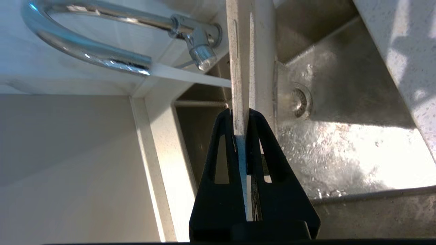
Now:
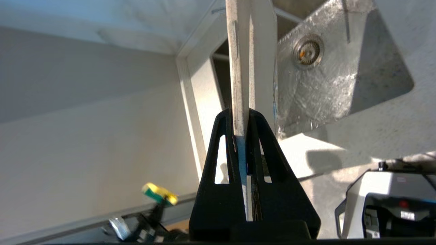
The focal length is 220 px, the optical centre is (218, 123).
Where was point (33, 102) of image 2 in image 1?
out of view
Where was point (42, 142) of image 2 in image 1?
out of view
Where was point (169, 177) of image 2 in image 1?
out of view
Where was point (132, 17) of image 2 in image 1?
[56, 65]
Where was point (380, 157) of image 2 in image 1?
out of view
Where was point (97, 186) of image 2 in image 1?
out of view
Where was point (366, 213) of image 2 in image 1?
out of view
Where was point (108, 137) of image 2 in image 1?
[30, 232]
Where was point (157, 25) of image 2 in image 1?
[97, 70]
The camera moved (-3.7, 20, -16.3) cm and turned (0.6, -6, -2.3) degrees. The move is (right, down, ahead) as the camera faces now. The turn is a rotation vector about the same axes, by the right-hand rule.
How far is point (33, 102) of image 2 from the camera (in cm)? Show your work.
Match in image 1: out of view, so can't triangulate
Depth by eye ≈ 62.8 cm
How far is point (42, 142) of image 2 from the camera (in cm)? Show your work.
Match in image 1: out of view, so can't triangulate
Depth by eye ≈ 61.3 cm
